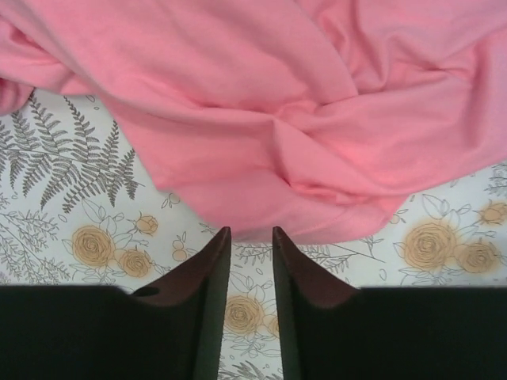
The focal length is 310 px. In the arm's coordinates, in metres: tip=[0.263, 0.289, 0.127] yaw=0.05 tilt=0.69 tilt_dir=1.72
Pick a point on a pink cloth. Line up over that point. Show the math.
Pink cloth: pixel (298, 115)
Going straight down, the gripper lands at: (263, 194)
Gap right in the image ≈ 0.026 m
Gap up in the image ≈ 0.060 m
Image right, in the arm's axes = (cos(yaw), sin(yaw)) = (cos(0.05), sin(0.05)) = (0.999, 0.050)
Image up, in the arm's axes = (-sin(yaw), cos(yaw)) = (-0.050, 0.999)
Move = gap right × image right + gap up × image up = 0.026 × (0.999, 0.050) + 0.060 × (-0.050, 0.999) = (0.023, 0.061) m
Target = tip + move = (0.263, 0.289) + (0.023, 0.061) = (0.286, 0.350) m
Distance to move = √(0.023² + 0.061²) = 0.065 m
Lined up already (within 0.02 m)? 0.065 ≥ 0.02, so no
